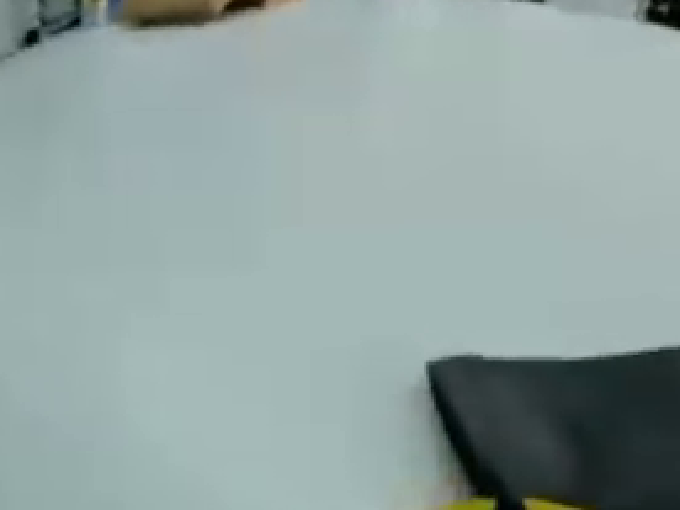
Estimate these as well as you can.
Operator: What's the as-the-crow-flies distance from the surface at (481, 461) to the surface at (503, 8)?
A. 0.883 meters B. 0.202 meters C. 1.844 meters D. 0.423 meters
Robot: A
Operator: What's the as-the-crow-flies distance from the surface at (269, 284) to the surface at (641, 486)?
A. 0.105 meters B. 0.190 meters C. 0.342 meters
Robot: B
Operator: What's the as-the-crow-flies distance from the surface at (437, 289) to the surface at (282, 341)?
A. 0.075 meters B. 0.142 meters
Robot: A
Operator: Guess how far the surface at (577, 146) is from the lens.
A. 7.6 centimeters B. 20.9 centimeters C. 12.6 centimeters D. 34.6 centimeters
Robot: D
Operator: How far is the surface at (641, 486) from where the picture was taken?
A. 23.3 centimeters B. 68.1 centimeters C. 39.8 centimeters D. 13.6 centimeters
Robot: D
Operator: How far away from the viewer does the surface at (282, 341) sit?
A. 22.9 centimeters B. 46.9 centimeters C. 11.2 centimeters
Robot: A
